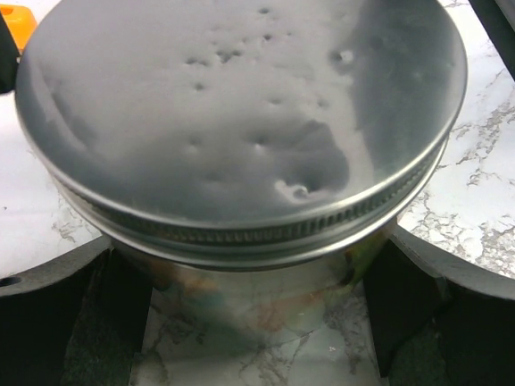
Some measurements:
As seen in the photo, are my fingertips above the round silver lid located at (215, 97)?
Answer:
No.
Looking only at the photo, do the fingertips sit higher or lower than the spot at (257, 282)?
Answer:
Higher.
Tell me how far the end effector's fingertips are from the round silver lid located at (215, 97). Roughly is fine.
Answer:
About 10 centimeters.
